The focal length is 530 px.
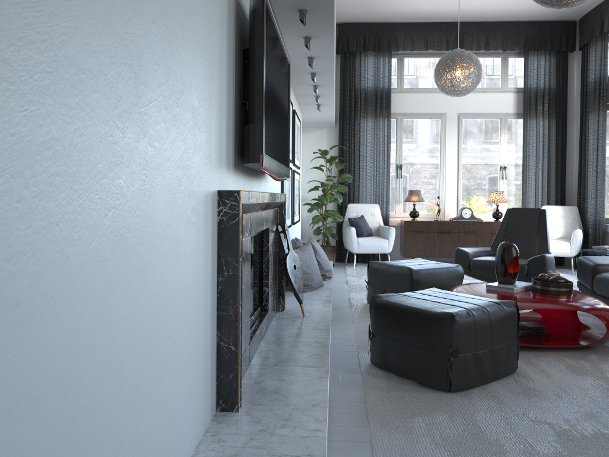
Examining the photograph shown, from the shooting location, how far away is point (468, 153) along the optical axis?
24.0 ft

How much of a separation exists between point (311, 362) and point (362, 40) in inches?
224

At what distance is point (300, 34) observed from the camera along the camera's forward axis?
3.22 meters

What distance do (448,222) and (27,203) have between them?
653cm

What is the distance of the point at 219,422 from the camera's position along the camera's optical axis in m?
1.73

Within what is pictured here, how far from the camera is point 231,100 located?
6.63ft

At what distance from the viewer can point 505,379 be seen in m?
2.61

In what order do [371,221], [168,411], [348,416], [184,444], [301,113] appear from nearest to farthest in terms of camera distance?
[168,411] → [184,444] → [348,416] → [301,113] → [371,221]

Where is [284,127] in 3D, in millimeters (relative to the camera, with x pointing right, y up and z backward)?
(-110, 441, -2914)

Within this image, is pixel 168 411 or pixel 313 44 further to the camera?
pixel 313 44

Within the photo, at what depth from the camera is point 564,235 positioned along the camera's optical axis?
6.85m

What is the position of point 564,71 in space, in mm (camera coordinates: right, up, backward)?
(3494, 1833, -7093)

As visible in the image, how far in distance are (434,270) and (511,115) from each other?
13.4 ft

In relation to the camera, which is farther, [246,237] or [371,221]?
[371,221]

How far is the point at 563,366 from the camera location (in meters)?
2.81

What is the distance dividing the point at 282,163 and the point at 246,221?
0.71m

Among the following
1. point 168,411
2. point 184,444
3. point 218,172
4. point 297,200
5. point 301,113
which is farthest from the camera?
point 301,113

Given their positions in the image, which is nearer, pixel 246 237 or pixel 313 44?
pixel 246 237

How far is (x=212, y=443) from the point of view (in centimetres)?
159

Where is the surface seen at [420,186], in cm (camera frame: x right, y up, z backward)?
(162, 29, -735)

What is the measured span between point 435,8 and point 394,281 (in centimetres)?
415

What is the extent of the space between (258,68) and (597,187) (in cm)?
582

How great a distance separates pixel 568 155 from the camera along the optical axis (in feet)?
23.6
